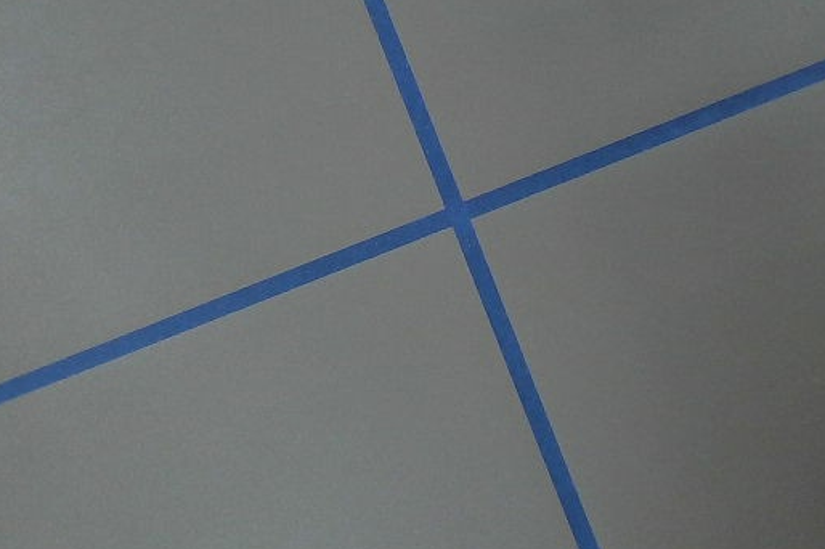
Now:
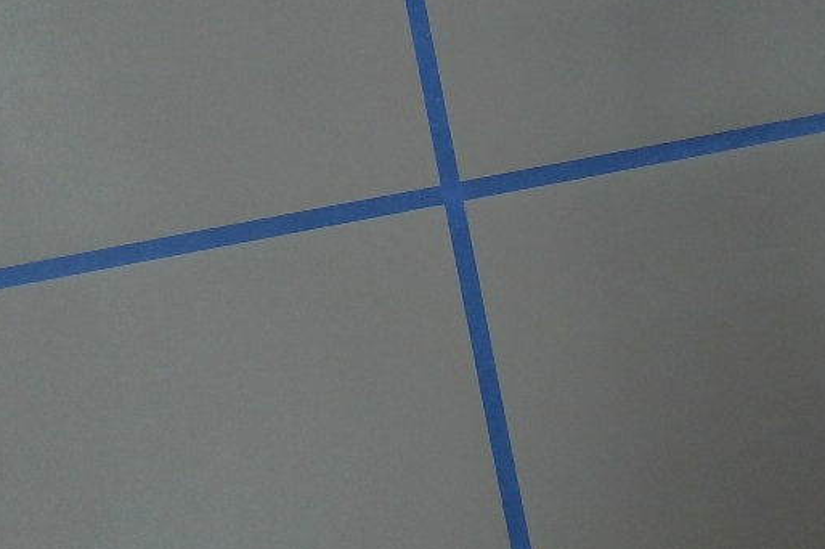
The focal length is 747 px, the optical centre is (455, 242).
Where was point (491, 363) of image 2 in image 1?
[526, 372]
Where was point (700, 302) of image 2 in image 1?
[721, 275]
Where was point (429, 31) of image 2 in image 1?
[406, 62]
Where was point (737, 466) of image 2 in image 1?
[788, 430]
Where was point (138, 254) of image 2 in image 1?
[173, 327]
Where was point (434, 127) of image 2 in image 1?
[428, 154]
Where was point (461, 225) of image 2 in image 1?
[472, 244]
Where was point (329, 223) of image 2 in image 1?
[346, 265]
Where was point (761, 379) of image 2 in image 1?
[797, 341]
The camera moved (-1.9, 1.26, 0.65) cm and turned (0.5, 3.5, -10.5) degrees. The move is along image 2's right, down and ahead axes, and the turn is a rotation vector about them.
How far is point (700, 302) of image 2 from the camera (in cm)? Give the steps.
Match in image 1: (721, 275)
Lens distortion: small
Without the rotation = (721, 275) rotated by (-0.5, -3.5, 10.5) degrees = (660, 324)
Disparity in x = 660 - 700 = -40 px
Pixels from centre = 660 - 455 = 205 px
Depth = (focal length * move right - pixels from centre * move ahead) / disparity = (747 * (-1.9) - 205 * 0.65) / (-40) = (-1419.3 - 133.25) / (-40) = -1552.55 / (-40) = 38.8 cm
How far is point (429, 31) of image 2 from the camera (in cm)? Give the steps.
Match in image 1: (406, 62)
Lens distortion: small
Without the rotation = (406, 62) rotated by (-0.5, -3.5, 10.5) degrees = (394, 58)
Disparity in x = 394 - 429 = -35 px
Pixels from centre = 394 - 455 = -61 px
Depth = (focal length * move right - pixels from centre * move ahead) / disparity = (747 * (-1.9) - (-61) * 0.65) / (-35) = (-1419.3 - (-39.65)) / (-35) = -1379.65 / (-35) = 39.4 cm
